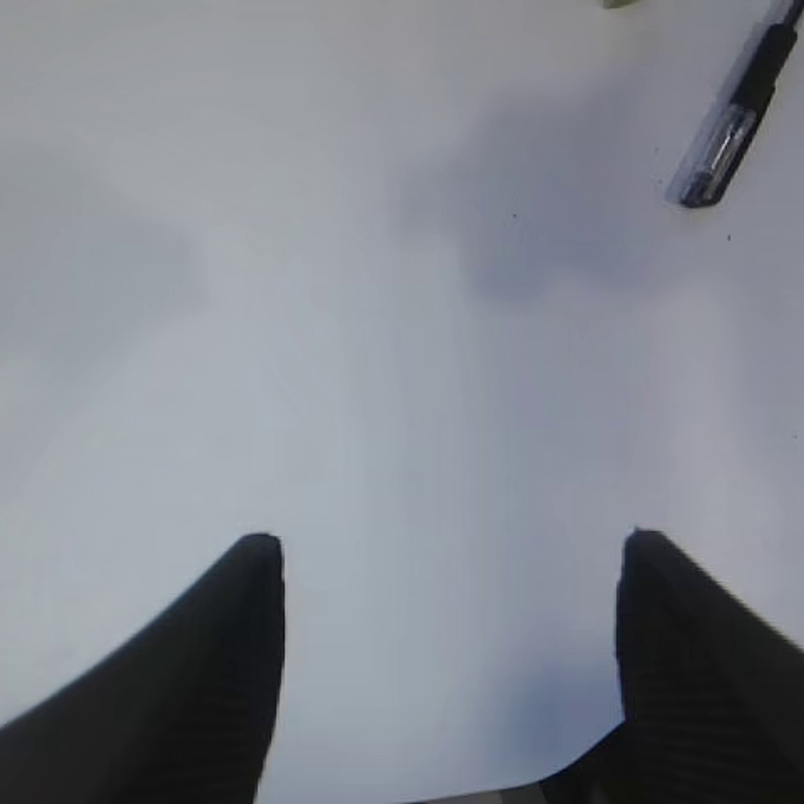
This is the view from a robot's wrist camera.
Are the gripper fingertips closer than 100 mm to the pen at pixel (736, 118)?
Nope
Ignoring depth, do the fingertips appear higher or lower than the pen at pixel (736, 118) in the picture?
Lower
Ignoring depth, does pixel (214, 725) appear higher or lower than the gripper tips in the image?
Lower
